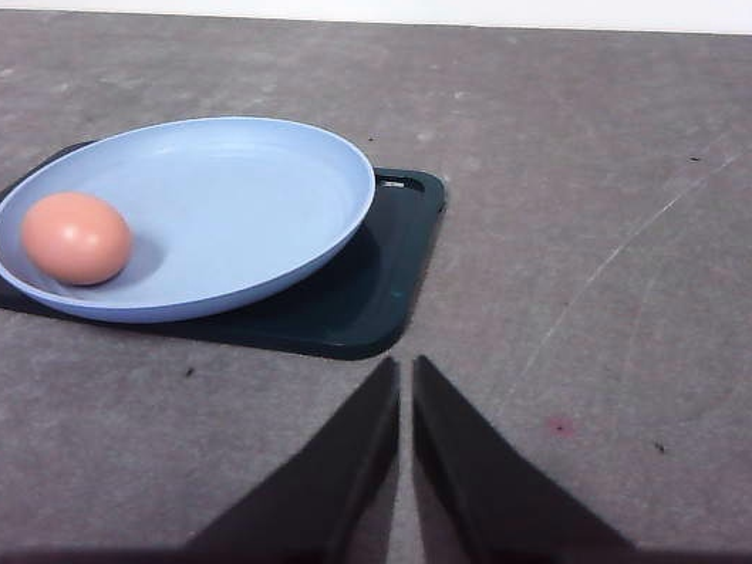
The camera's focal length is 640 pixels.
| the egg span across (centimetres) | 5.2 |
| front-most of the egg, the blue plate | egg |
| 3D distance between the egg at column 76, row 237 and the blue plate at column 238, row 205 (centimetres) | 10.0 |
